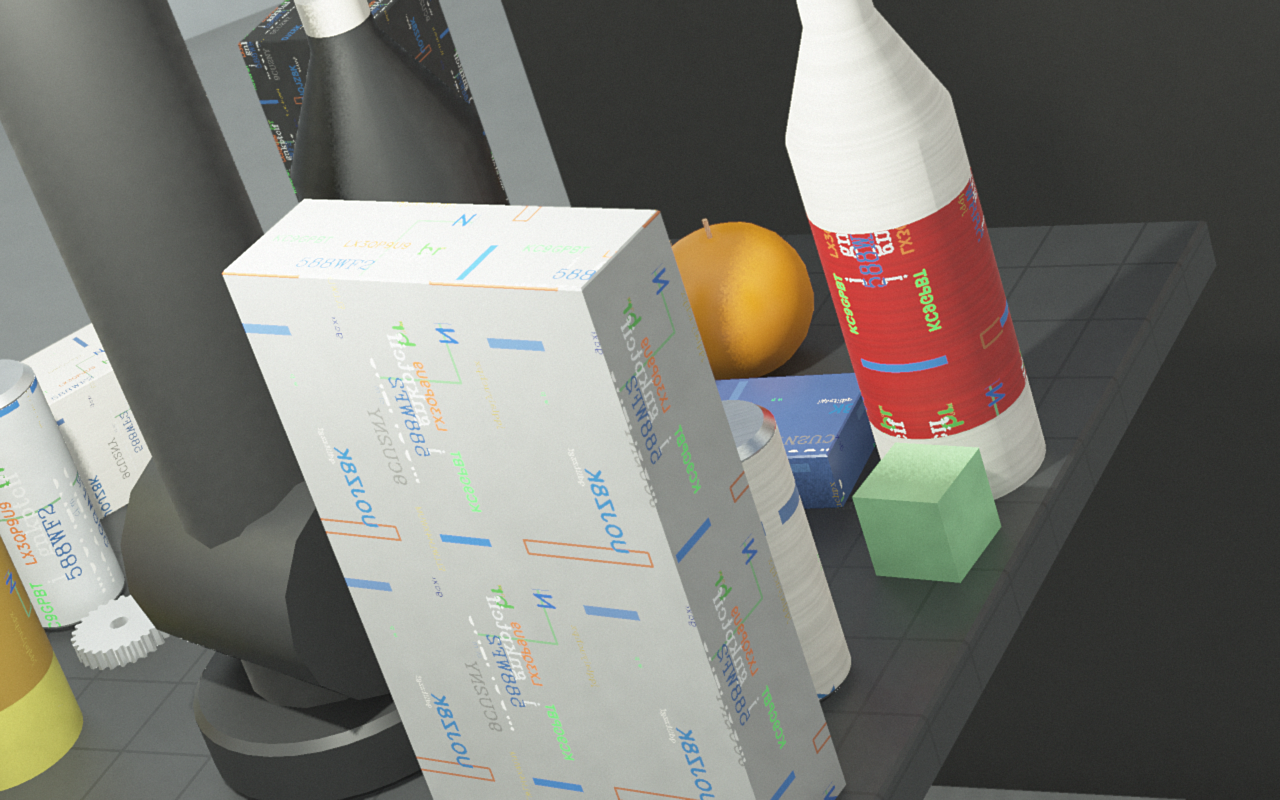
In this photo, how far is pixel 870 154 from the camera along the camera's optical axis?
4.828ft

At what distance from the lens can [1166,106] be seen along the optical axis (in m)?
2.108

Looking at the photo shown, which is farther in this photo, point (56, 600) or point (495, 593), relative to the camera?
point (56, 600)

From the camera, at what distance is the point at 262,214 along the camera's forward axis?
3771mm

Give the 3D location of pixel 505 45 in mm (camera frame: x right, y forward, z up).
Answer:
(-158, 3982, 417)

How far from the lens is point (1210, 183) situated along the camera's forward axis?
6.976 ft

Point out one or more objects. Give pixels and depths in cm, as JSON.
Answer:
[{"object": "box", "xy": [535, 500], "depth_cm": 131.7}, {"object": "cube", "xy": [927, 512], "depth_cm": 149.6}]

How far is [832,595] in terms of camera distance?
5.024ft

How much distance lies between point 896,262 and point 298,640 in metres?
0.311

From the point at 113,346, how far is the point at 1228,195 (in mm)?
919

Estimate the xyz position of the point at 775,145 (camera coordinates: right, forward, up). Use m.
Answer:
(0.090, 2.253, 0.170)

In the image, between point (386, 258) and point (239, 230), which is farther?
point (239, 230)

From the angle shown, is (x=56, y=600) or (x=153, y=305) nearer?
(x=153, y=305)

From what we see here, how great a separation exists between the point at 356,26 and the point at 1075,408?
15.48 inches

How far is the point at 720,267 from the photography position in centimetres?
167.8

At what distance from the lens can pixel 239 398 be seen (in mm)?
1433

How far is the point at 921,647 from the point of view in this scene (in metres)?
1.476

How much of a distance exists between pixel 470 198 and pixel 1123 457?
2.904 ft
